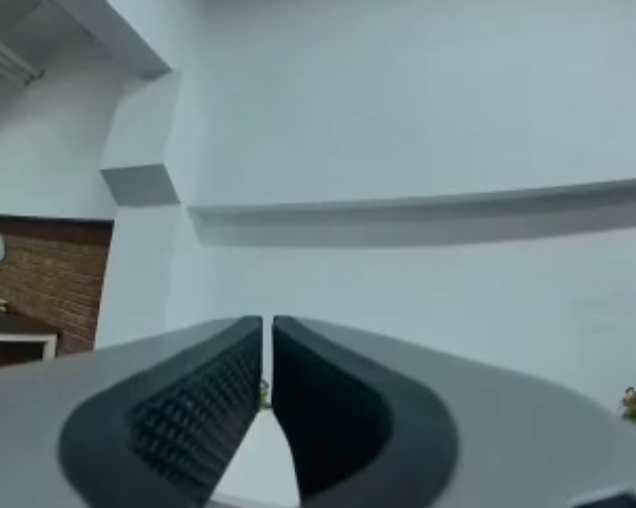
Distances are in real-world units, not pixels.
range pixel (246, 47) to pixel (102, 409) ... 175.8cm
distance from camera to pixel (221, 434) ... 10.1cm
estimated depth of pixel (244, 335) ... 10.6cm
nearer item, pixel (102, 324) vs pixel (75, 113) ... Pixel (102, 324)
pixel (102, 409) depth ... 5.8cm
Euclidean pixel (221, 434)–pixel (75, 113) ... 253.6cm
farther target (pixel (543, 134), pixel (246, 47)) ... Pixel (246, 47)
